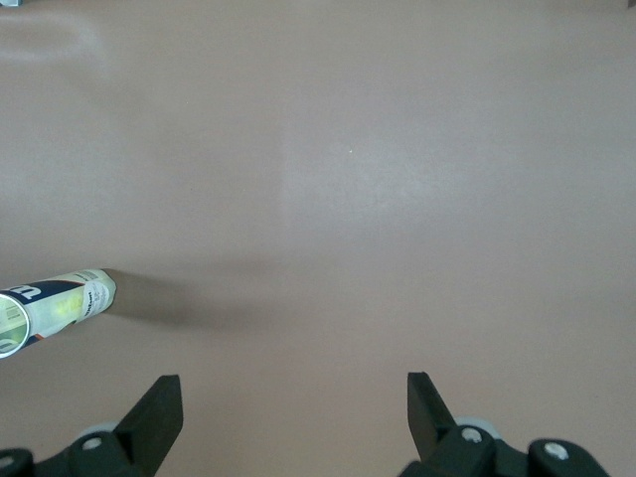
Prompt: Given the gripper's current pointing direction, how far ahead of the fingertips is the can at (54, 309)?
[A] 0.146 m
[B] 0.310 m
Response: B

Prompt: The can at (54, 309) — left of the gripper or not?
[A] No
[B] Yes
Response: B

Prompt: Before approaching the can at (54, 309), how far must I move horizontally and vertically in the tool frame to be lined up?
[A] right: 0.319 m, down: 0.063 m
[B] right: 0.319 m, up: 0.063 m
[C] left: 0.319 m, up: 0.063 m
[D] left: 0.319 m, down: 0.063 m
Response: D

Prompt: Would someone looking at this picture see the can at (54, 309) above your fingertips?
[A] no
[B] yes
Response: B

